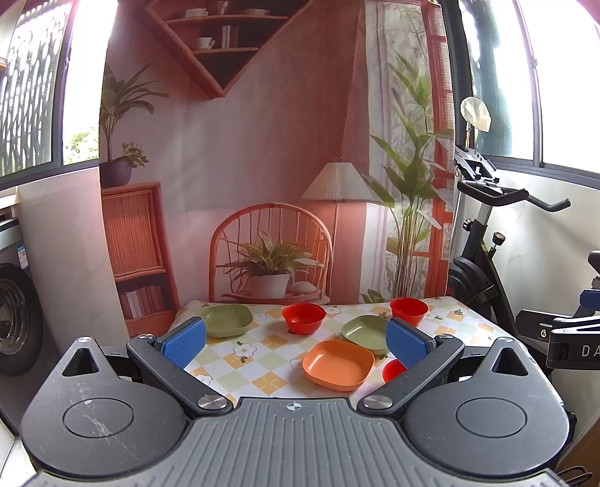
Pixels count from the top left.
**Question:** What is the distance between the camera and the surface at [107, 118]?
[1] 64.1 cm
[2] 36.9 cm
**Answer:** 1

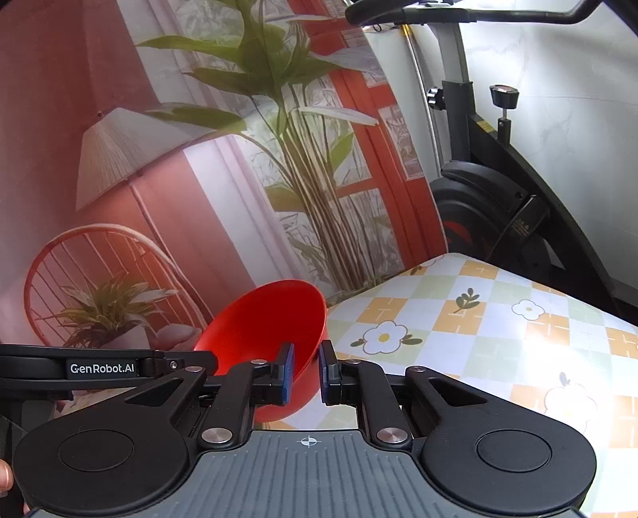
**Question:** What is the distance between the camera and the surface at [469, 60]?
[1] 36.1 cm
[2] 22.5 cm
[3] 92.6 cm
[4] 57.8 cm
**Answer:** 4

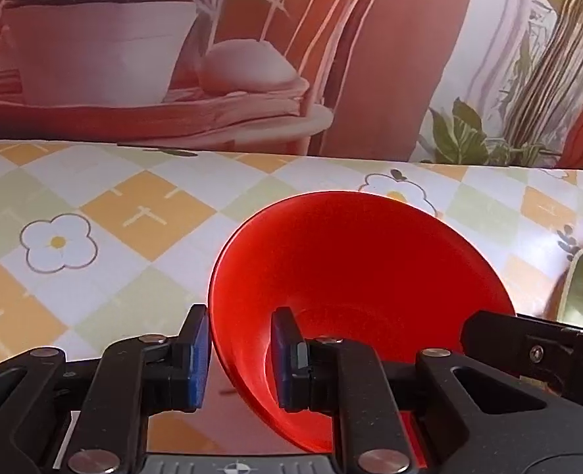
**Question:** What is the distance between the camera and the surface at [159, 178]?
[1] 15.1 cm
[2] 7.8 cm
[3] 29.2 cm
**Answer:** 3

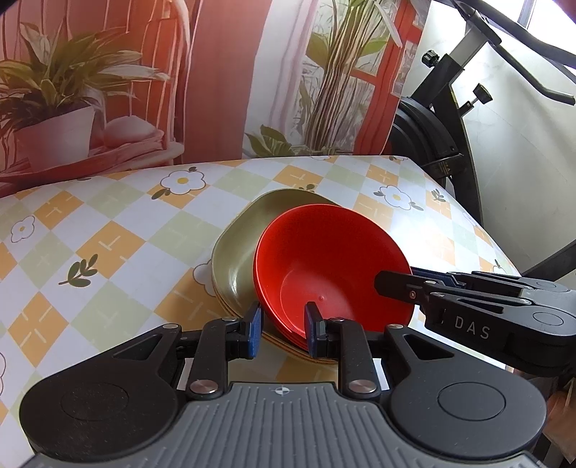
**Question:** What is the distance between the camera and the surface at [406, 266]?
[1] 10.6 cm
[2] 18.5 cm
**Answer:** 2

